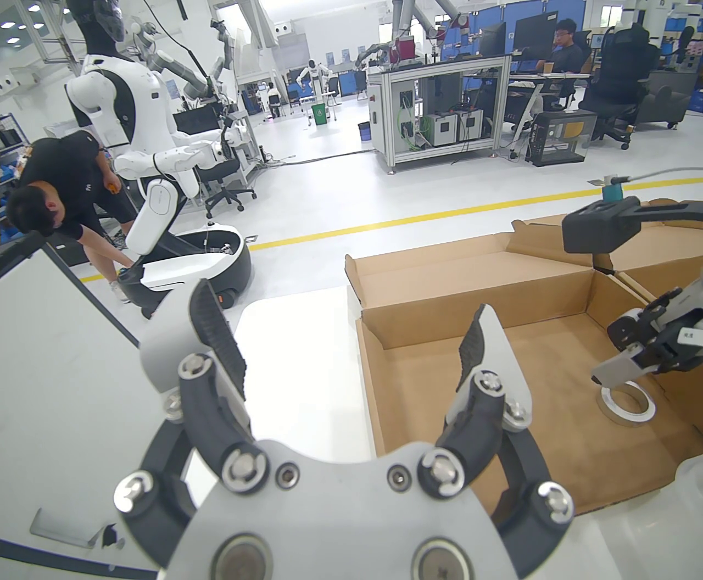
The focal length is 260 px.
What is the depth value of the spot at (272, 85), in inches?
223.7 in
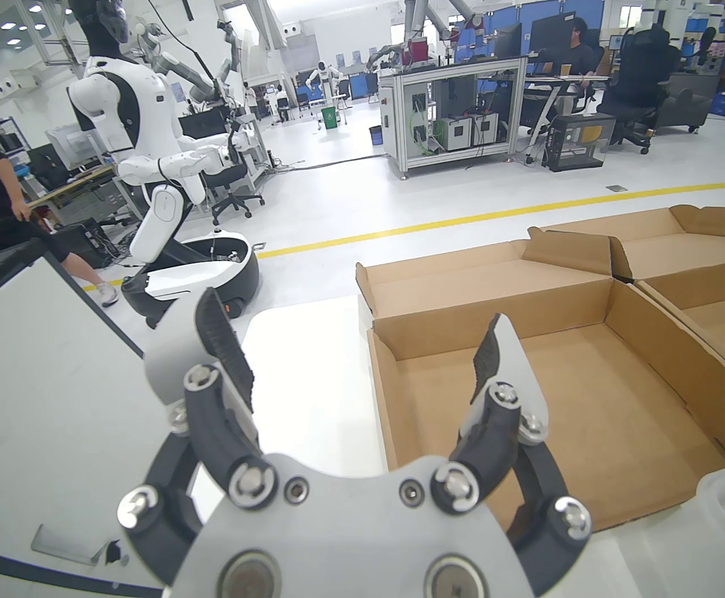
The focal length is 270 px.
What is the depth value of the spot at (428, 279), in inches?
19.0 in
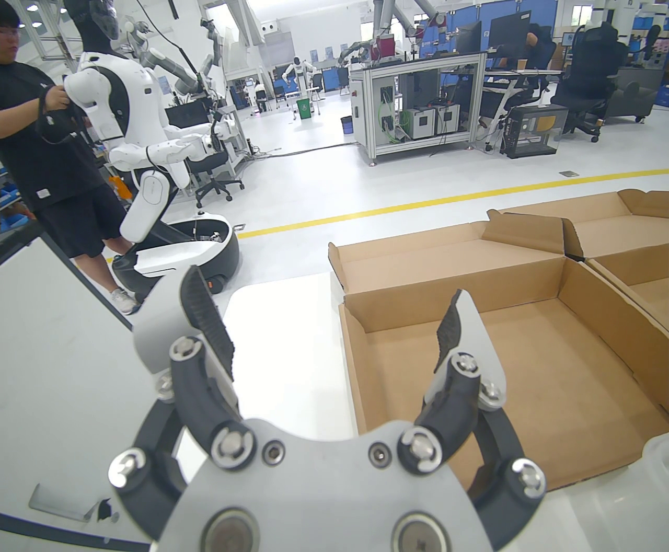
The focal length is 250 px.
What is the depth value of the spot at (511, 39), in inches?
82.8 in
